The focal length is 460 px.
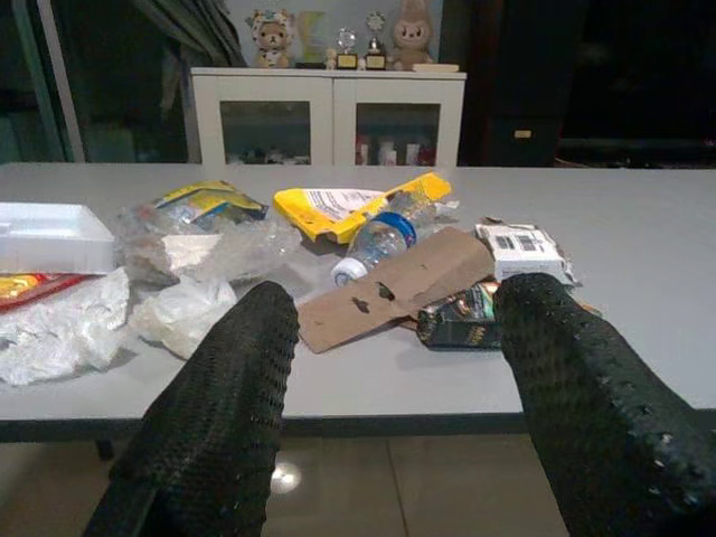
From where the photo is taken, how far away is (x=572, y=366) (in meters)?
0.070

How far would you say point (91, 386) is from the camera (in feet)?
0.879

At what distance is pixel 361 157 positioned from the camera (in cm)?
139.0

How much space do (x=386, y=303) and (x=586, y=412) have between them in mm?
284

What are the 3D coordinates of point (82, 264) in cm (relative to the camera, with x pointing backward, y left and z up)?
(-39.3, 24.1, 0.2)

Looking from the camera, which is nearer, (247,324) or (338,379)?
(247,324)

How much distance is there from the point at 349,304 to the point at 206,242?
124 mm

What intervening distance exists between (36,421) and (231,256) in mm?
163

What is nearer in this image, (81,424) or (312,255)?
(81,424)

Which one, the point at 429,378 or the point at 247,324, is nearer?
the point at 247,324

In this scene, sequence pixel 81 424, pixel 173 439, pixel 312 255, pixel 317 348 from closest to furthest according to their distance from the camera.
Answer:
pixel 173 439, pixel 81 424, pixel 317 348, pixel 312 255

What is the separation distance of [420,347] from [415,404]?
59 mm

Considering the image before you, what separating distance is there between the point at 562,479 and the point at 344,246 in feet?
1.407

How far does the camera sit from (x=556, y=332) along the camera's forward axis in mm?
76

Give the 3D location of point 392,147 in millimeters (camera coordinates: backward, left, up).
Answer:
(-1381, -99, 365)

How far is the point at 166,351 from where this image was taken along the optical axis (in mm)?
297

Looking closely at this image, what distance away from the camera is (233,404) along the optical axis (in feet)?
0.207

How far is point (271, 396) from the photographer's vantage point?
3.08 inches

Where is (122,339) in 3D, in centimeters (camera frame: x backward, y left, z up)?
(-30.1, 15.8, -4.8)

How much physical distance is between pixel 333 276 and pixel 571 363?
317 millimetres

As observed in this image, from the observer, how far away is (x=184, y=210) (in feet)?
1.539

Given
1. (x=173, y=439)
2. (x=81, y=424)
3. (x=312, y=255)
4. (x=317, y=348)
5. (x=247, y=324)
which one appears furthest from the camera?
(x=312, y=255)

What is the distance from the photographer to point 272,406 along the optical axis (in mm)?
79
